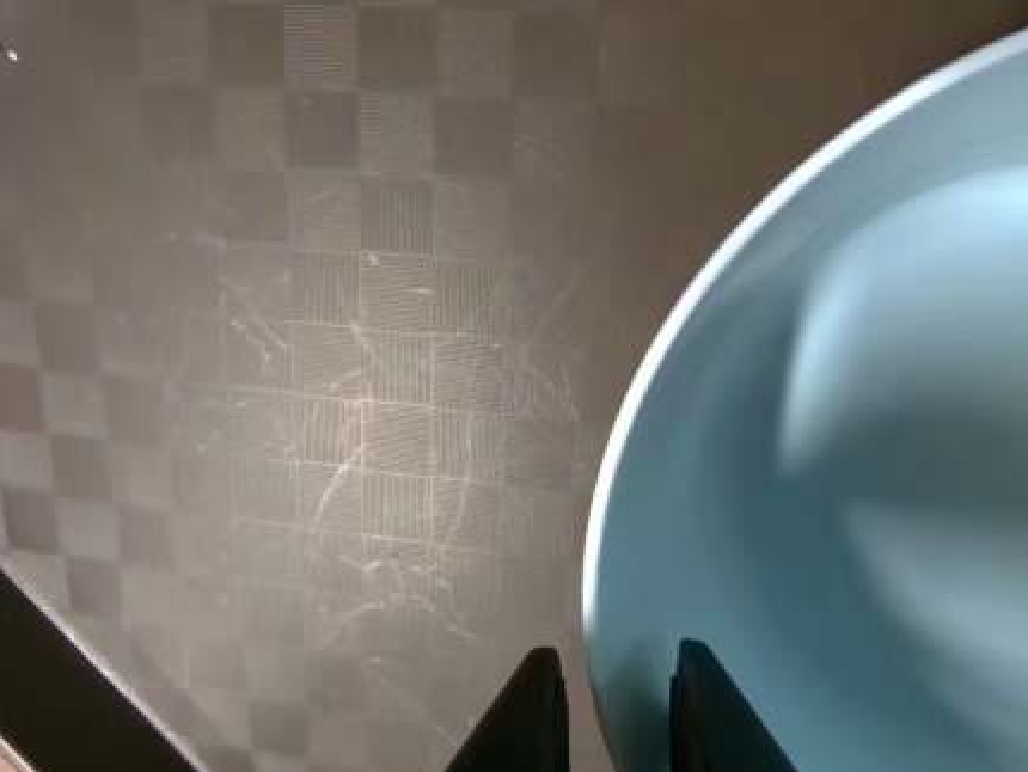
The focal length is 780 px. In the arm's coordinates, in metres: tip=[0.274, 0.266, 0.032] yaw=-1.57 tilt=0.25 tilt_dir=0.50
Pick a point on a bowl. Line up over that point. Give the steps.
Bowl: pixel (983, 493)
Going straight down, the gripper lands at: (632, 578)
Error right in the picture ≈ 0.054 m
Error up in the picture ≈ 0.020 m
Picture right, in the arm's axes = (cos(yaw), sin(yaw)) = (cos(-1.57), sin(-1.57)) = (0.001, -1.000)
Picture up, in the arm's axes = (-sin(yaw), cos(yaw)) = (1.000, 0.001)
Move = error right × picture right + error up × picture up = 0.054 × (0.001, -1.000) + 0.020 × (1.000, 0.001) = (0.020, -0.054) m
New position = tip + move = (0.274, 0.266) + (0.020, -0.054) = (0.294, 0.212) m
Distance to move = √(0.020² + (-0.054)²) = 0.058 m
Lined up before moving (within 0.02 m)? 0.058 ≥ 0.02, so no
